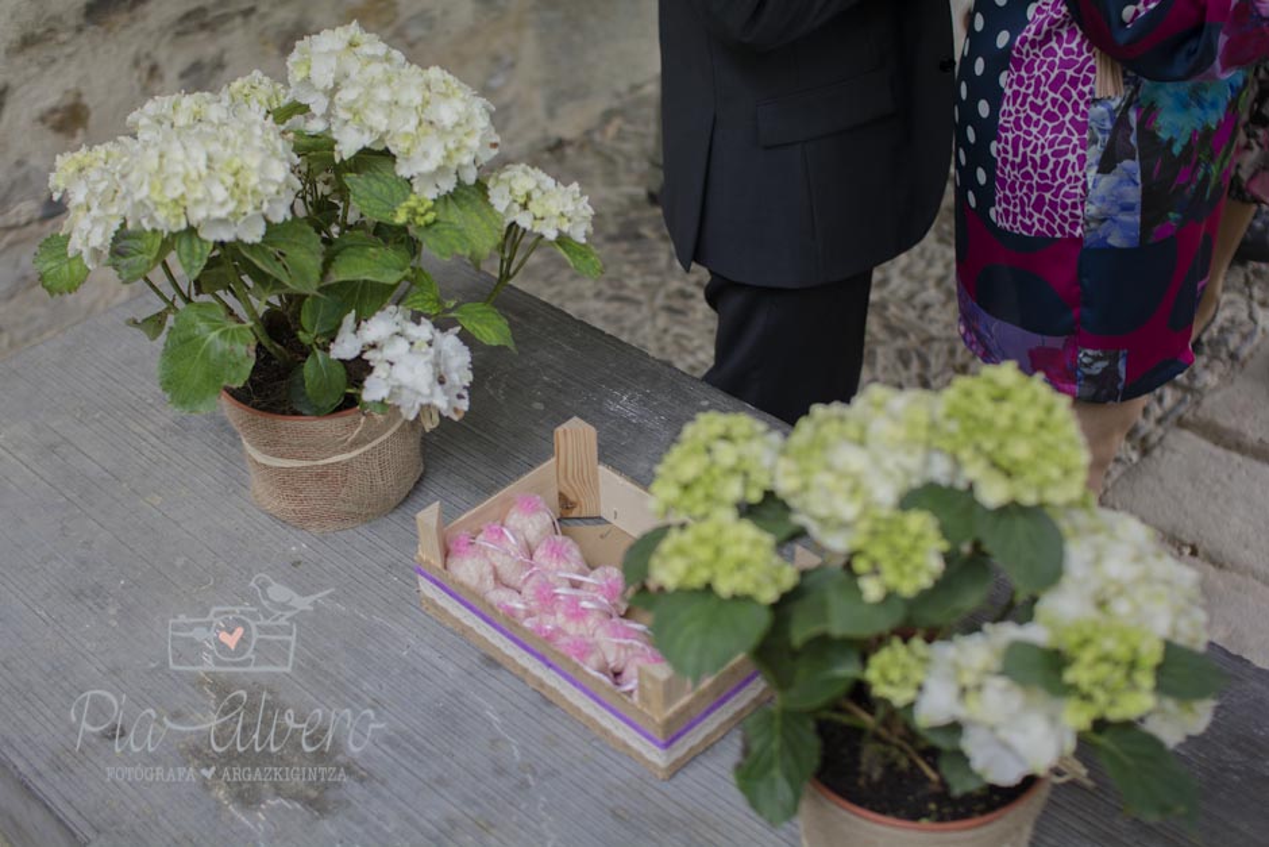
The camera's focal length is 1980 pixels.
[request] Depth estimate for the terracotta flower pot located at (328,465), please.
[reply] 1.61 m
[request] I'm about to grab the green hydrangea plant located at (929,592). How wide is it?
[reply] 0.35 m
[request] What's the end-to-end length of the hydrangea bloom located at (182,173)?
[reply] 0.18 m
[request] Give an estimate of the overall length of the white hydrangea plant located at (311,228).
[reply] 0.42 m
